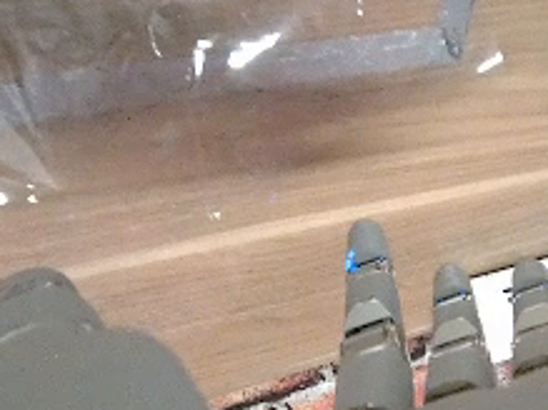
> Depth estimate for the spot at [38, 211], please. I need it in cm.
roughly 27.1 cm
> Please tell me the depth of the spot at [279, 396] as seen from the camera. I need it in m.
roughly 0.447 m
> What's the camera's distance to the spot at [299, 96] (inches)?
roughly 10.3 in
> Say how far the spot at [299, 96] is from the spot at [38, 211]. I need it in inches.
roughly 4.9 in
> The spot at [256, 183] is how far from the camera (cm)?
roughly 29.2 cm
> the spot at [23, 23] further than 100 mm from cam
yes
